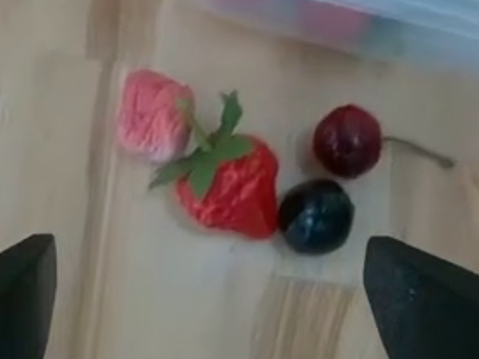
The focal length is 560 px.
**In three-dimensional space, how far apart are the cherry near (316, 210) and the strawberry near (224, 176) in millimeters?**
approx. 31 mm

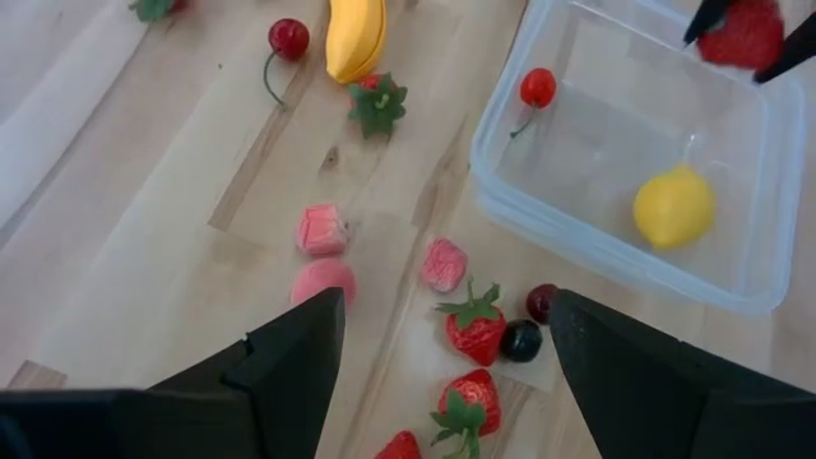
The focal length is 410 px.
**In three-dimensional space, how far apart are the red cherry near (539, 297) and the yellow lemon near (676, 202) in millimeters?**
approx. 99 mm

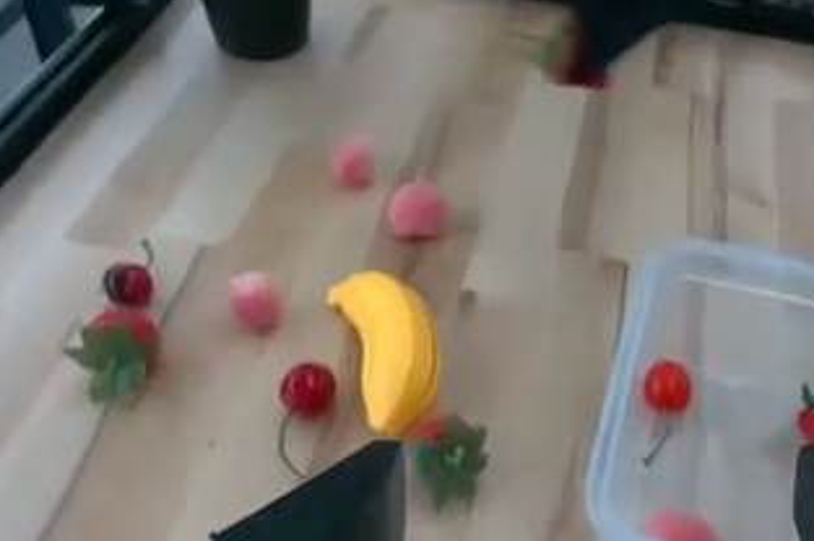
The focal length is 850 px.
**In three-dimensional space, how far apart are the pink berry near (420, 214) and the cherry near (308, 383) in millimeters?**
approx. 126 mm

